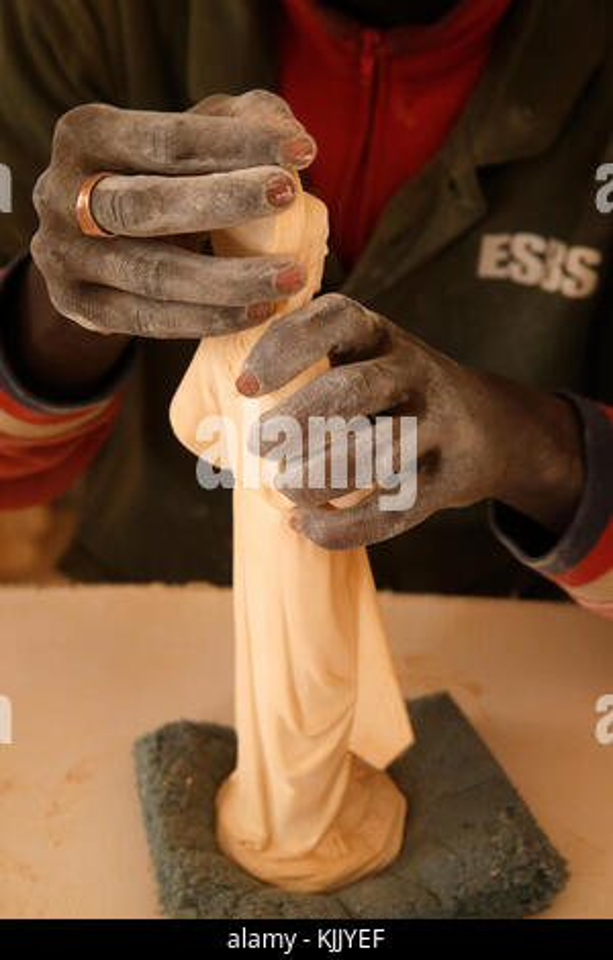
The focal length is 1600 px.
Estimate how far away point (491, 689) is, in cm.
63.9
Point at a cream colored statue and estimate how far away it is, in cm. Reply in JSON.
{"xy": [295, 636], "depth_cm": 52.5}
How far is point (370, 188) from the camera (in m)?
0.605
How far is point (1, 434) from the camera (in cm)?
58.9
